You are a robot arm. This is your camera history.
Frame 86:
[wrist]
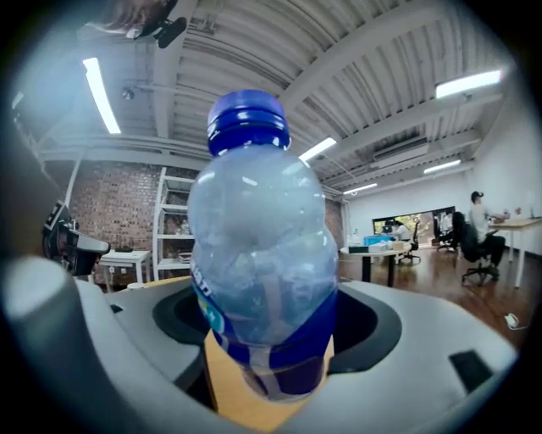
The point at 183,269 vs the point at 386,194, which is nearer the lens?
The point at 183,269.
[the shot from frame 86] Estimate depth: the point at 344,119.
Roughly 1.76 m.
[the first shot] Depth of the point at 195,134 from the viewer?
Roughly 1.99 m.
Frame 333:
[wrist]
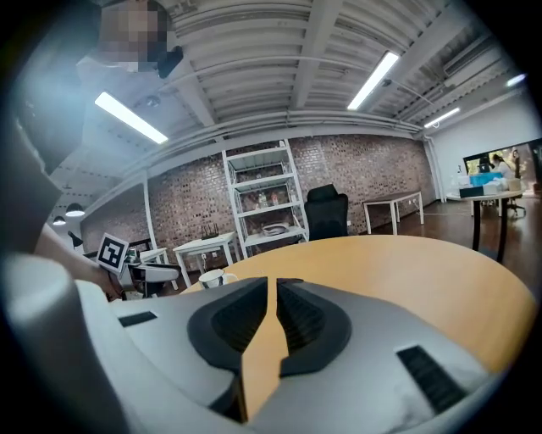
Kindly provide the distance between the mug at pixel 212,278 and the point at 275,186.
Roughly 2.08 m.
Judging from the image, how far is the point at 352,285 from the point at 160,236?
Roughly 3.31 m.
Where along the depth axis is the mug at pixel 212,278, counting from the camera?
Roughly 0.29 m.
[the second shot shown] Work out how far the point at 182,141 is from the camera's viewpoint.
Roughly 1.85 m.
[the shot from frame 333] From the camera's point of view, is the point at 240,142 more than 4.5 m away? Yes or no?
No.
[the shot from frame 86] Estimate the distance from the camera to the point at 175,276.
Roughly 1.74 m.
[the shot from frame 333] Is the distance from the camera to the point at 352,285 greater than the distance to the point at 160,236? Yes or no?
No.
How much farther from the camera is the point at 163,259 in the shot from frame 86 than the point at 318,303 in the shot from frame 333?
1.49 m.
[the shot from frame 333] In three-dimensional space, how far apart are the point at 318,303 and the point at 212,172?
Roughly 2.62 m.
